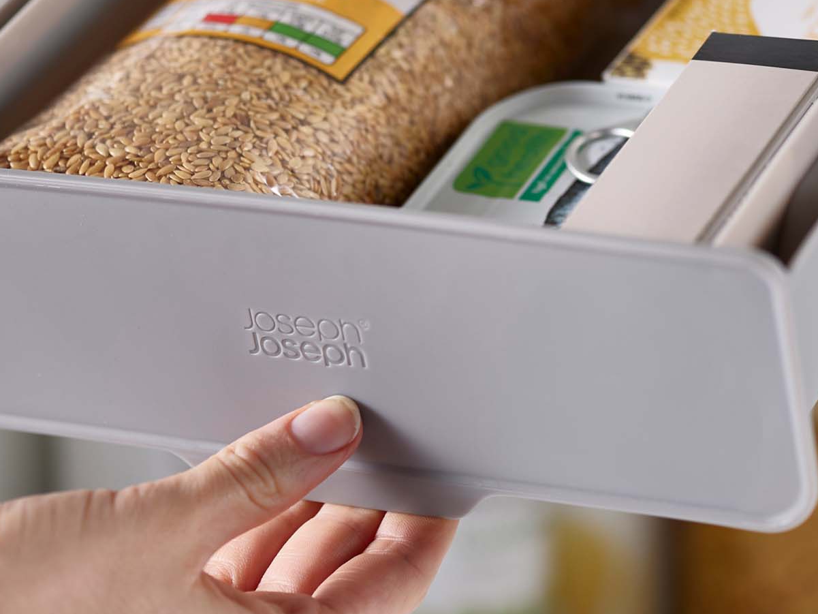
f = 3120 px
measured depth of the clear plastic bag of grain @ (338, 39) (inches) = 28.2
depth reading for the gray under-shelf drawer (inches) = 24.8
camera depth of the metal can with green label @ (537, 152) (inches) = 28.2
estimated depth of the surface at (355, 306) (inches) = 25.2
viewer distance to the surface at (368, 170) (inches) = 27.6
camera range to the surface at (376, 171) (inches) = 27.7
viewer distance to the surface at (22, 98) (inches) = 28.7
